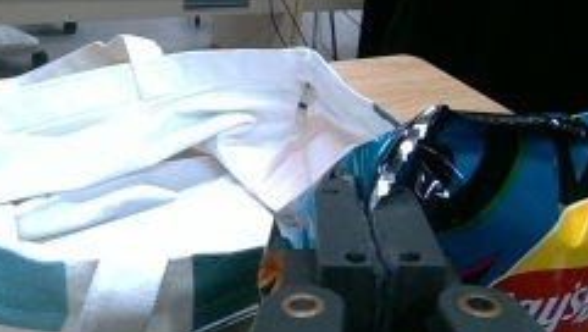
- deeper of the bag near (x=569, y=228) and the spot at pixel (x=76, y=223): spot at pixel (x=76, y=223)
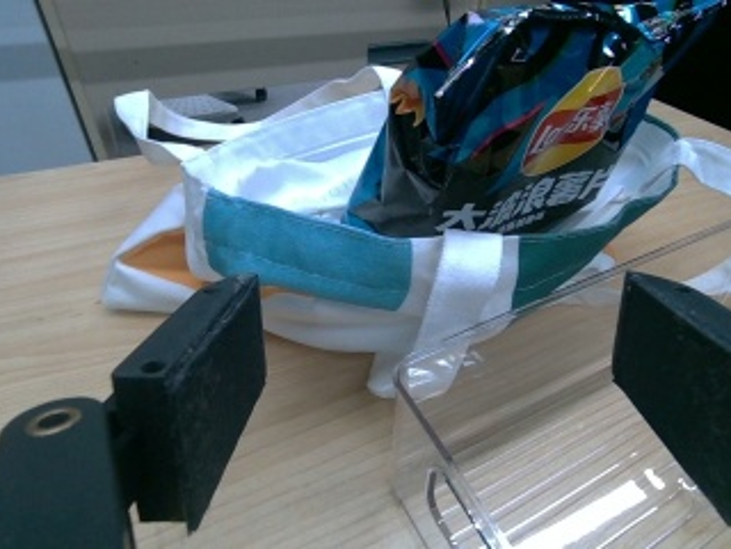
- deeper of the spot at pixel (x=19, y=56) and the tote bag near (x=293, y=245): spot at pixel (x=19, y=56)
